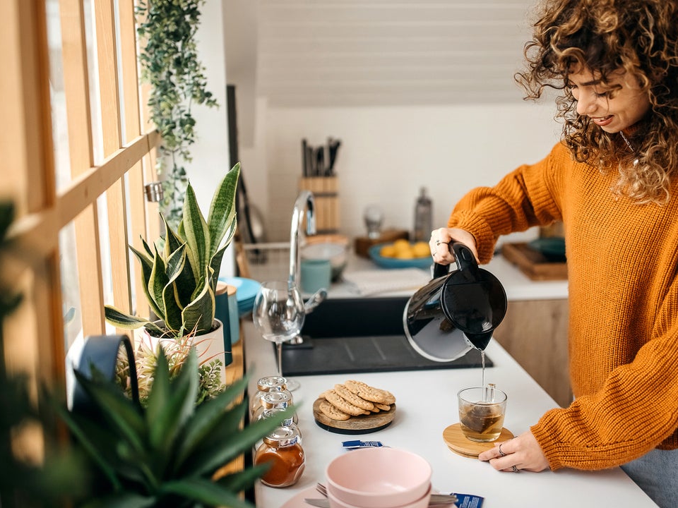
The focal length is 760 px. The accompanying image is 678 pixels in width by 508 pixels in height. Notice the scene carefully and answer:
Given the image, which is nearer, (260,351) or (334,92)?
(260,351)

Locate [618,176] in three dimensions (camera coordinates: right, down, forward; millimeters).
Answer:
(548, -153, 1478)

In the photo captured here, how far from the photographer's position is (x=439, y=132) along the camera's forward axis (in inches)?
142

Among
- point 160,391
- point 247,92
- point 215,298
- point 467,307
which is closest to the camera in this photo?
point 160,391

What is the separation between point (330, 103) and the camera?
350cm

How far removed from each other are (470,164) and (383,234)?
1.92 feet

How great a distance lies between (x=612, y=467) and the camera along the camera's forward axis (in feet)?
4.44

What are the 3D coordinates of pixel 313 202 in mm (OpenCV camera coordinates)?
(-73, -147, 2192)

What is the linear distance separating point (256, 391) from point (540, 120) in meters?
2.42

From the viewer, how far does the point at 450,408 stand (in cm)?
168

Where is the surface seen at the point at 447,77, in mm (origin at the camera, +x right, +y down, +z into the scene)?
(490, -797, 3439)

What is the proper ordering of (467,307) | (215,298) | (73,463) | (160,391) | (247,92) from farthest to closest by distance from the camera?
(247,92), (215,298), (467,307), (160,391), (73,463)

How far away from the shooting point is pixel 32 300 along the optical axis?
2.59 feet

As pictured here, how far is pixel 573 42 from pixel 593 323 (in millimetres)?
576

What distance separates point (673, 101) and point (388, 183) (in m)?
2.34

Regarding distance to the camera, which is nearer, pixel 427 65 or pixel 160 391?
pixel 160 391

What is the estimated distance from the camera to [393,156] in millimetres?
3592

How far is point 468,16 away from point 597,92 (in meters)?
2.01

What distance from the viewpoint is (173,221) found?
2178 mm

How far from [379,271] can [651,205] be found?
1.72 meters

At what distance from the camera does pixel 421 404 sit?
1.70 metres

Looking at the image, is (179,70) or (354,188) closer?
(179,70)

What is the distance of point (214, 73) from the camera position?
238 centimetres
